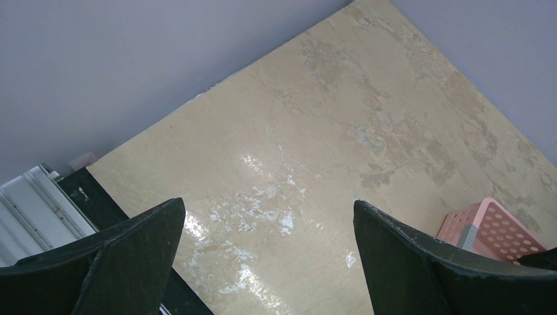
**Question:** Which one is closer up, point (443, 113) or point (165, 182)?
**Answer:** Point (165, 182).

**Question:** Can you tell me whether point (31, 164) or point (54, 63) is closer to the camera?
**Answer:** Point (54, 63).

**Question:** how far away is point (111, 283) from the camera in this shot
Round it.
**Answer:** 8 centimetres.

**Question:** How much is the distance from point (294, 264) to point (165, 182)? Round it.
**Answer:** 21 centimetres.

**Question:** Is it the case that point (294, 264) is closer to the camera than point (525, 76)?
**Answer:** Yes.

**Question:** I need the actual distance from point (443, 113) to point (525, 76), not the on-screen one. Round it.
**Answer:** 18 centimetres.

